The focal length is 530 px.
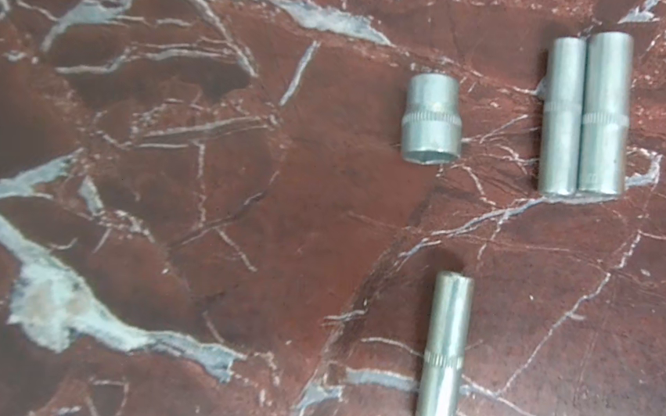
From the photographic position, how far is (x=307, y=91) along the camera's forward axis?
6.58 inches

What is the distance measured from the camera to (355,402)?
16.6 centimetres

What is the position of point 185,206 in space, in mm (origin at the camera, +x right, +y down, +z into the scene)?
(-43, -1, 169)

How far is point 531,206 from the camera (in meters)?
0.163

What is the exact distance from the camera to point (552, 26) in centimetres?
16.3

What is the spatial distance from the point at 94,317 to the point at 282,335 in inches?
2.13

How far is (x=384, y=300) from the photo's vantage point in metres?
0.166

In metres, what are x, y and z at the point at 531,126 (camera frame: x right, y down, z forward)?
(0.065, -0.025, 0.163)

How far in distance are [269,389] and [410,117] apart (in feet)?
0.286

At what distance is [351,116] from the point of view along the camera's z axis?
166mm

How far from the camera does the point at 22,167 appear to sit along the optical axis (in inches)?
6.73

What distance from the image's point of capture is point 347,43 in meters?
0.167

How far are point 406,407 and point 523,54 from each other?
112 mm

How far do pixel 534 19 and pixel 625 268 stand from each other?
0.083 meters

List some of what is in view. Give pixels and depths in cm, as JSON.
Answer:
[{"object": "thin socket", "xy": [441, 359], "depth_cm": 15.4}, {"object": "short socket", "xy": [430, 119], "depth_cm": 14.9}]
